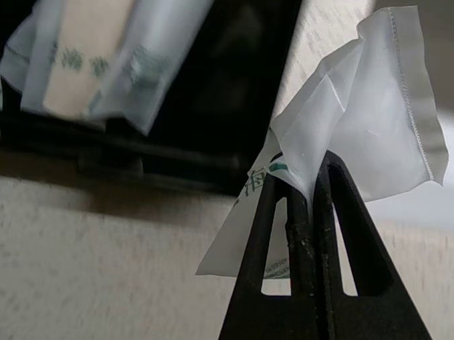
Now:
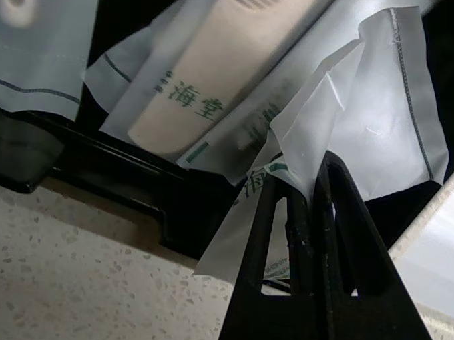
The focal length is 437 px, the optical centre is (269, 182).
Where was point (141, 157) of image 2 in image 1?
[61, 123]
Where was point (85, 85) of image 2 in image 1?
[1, 76]
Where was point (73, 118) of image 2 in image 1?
[0, 107]
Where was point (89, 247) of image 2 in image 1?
[52, 223]
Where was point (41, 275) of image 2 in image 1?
[20, 257]
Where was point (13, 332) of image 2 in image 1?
[11, 316]
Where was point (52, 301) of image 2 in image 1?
[36, 279]
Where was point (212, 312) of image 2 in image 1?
[176, 261]
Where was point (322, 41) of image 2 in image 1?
out of view
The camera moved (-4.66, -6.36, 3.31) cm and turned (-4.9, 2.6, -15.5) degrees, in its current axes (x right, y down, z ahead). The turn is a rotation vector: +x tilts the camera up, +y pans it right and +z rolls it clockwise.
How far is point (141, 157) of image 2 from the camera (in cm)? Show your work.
Same point in image 1: (61, 123)
Lens distortion: small
With the camera's turn undone = (61, 123) rotated by (4.9, -2.6, 15.5) degrees = (61, 24)
Shift in y = 24 - 157 = -133 px
Pixels from centre = 24 - 182 = -158 px
Depth = (focal length * move down - pixels from centre * move ahead) / shift = (437 * (-6.36) - (-158) * 3.31) / (-133) = (-2779.32 - (-522.98)) / (-133) = -2256.34 / (-133) = 17.0 cm
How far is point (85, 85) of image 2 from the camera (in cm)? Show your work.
Same point in image 1: (1, 76)
Lens distortion: small
With the camera's turn undone = (1, 76) rotated by (4.9, -2.6, 15.5) degrees = (10, -43)
Shift in y = -43 - 85 = -128 px
Pixels from centre = -43 - 182 = -225 px
Depth = (focal length * move down - pixels from centre * move ahead) / shift = (437 * (-6.36) - (-225) * 3.31) / (-128) = (-2779.32 - (-744.75)) / (-128) = -2034.57 / (-128) = 15.9 cm
